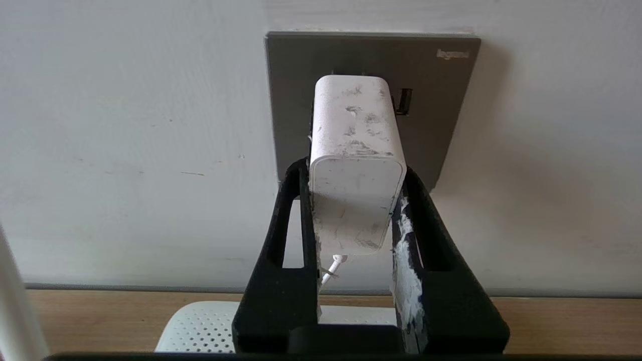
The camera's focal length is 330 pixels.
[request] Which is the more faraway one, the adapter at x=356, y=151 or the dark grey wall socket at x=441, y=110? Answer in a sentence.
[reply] Of the adapter at x=356, y=151 and the dark grey wall socket at x=441, y=110, the camera is farther from the dark grey wall socket.
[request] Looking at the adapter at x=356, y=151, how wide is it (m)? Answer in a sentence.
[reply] Side to side, the width of the adapter at x=356, y=151 is about 0.031 metres.
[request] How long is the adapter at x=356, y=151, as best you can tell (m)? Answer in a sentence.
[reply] At full length, the adapter at x=356, y=151 measures close to 0.073 metres.
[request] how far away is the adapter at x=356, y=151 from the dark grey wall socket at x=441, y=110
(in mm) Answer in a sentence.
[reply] From the dark grey wall socket at x=441, y=110 to the adapter at x=356, y=151 it is 80 millimetres.
